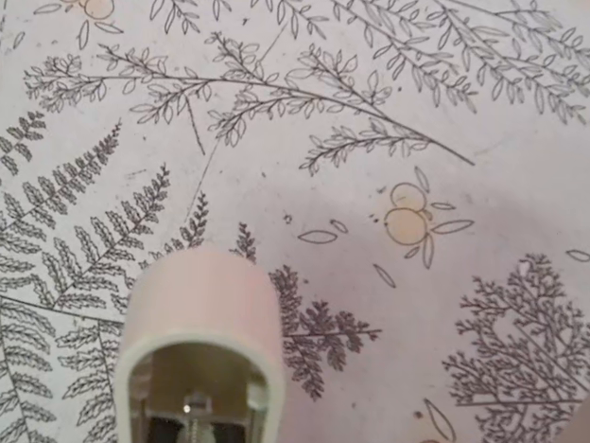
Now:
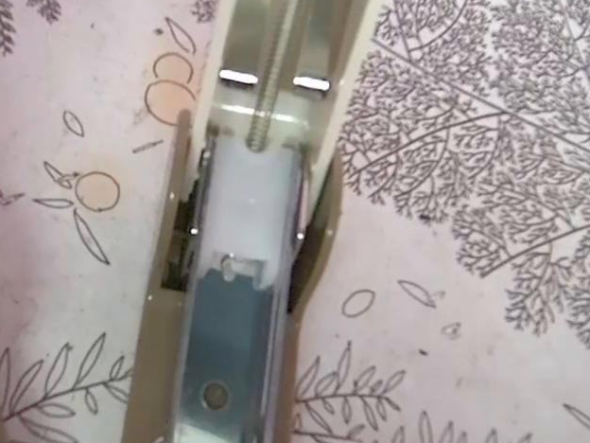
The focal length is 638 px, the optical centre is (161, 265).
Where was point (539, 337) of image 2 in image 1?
out of view
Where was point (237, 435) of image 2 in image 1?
out of view
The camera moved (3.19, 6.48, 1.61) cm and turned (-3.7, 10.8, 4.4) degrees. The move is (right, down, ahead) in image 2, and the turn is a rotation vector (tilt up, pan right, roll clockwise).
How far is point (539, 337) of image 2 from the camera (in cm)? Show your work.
Same point in image 1: out of view, so can't triangulate
Estimated depth ≈ 12.3 cm
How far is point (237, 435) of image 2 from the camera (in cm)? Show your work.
Same point in image 1: out of view, so can't triangulate
Estimated depth ≈ 9.4 cm
